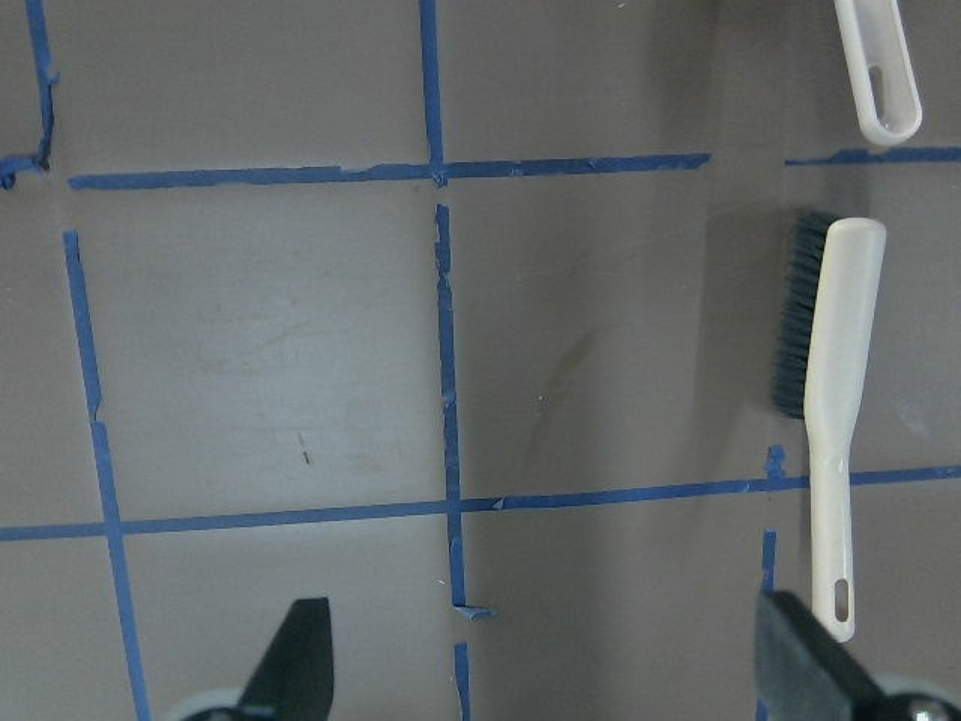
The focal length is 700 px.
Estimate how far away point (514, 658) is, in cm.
53.8
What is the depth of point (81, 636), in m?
0.51
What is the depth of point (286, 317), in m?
0.47
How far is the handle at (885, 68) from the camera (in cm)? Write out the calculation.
Actual size ≈ 3.5 cm
Edges: (850, 75), (911, 63)
Size in pixels = √((911 - 850)² + (75 - 63)²) = 62 px
Distance = focal length · actual size / size in pixels = 700 · 3.5 / 62 = 39.5 cm
